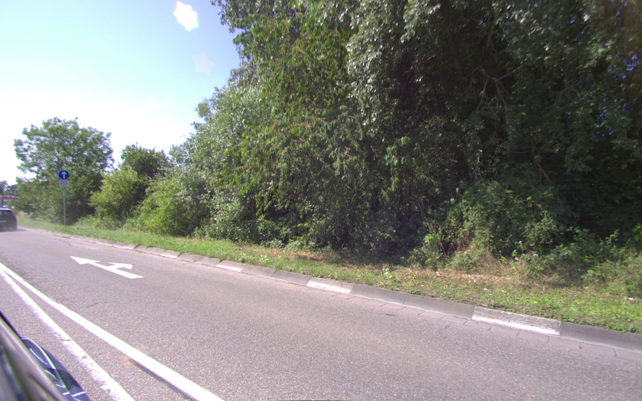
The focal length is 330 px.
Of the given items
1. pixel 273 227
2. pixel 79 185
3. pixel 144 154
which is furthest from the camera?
pixel 144 154

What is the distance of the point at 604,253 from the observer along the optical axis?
6.98 metres

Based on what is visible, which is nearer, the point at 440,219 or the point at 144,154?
the point at 440,219

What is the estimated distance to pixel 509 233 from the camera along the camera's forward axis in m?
8.03

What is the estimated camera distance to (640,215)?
8.99 metres

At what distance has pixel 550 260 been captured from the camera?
23.7ft

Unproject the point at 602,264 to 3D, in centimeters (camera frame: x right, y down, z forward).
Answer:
(589, 131, 687)

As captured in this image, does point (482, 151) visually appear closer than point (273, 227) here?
Yes

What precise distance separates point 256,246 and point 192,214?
215 inches

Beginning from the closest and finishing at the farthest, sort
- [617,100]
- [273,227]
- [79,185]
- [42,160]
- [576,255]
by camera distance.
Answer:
[576,255], [617,100], [273,227], [79,185], [42,160]

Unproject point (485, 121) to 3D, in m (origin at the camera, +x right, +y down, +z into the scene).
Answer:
(4.46, -2.00, 8.78)

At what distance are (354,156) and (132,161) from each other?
36178 mm

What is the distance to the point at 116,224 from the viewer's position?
822 inches

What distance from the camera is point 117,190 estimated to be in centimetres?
2250

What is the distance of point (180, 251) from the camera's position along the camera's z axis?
9.93 metres

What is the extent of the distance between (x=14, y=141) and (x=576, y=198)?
136 ft

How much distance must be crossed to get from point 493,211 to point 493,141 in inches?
83.8

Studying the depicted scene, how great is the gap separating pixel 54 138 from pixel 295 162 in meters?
33.7

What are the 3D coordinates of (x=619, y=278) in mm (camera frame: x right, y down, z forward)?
(5961, 1505, 6548)

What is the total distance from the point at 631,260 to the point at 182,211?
626 inches

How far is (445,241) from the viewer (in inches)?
358

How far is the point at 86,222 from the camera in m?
26.6
